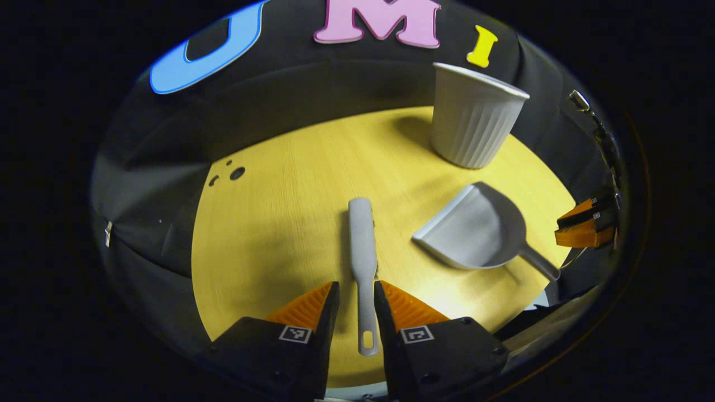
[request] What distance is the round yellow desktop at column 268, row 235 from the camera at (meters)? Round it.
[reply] 0.32 m.
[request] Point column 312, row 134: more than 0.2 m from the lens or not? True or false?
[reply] True.
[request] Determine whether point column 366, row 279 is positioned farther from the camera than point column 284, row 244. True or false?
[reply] False.
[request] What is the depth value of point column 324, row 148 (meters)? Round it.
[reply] 0.42 m.
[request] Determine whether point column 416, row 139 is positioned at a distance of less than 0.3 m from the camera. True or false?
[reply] False.
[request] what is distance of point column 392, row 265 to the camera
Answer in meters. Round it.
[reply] 0.26 m.
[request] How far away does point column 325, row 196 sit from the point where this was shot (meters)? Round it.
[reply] 0.35 m.
